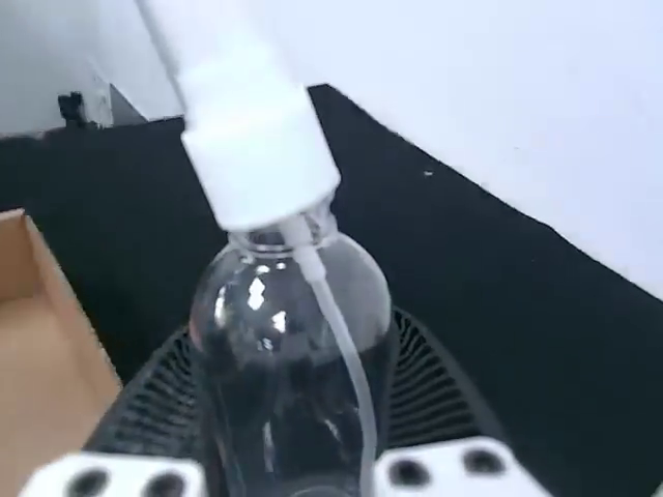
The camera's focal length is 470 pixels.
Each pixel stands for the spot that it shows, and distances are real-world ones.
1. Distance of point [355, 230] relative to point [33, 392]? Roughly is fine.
Roughly 22 cm
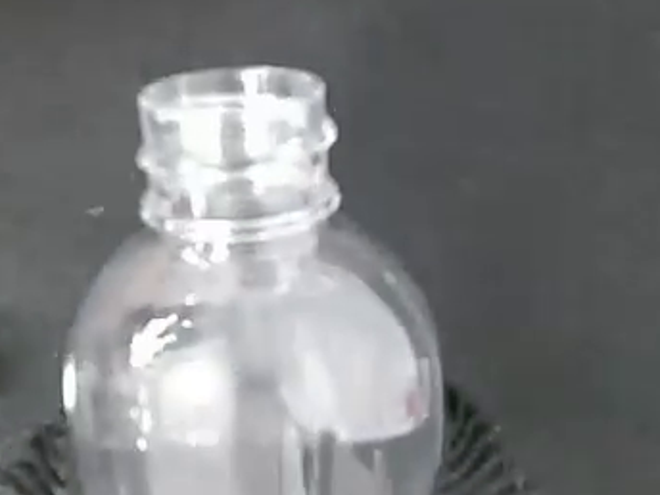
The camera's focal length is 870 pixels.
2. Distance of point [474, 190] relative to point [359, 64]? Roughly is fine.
Roughly 4 cm
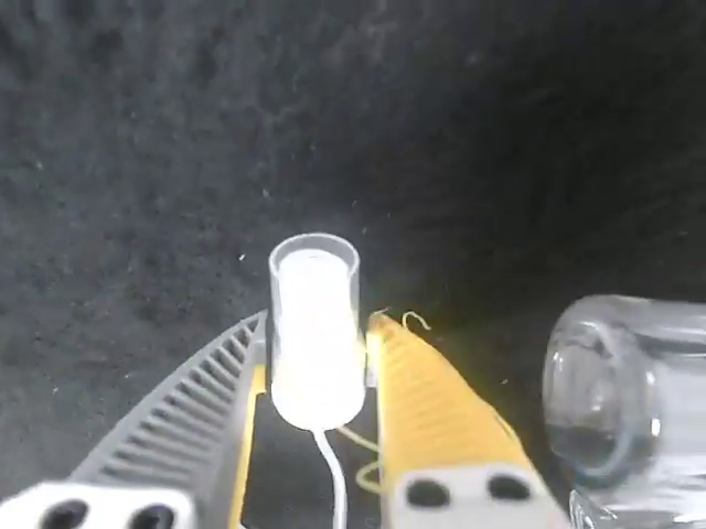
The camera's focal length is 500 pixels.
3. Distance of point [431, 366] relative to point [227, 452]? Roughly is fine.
Roughly 5 cm
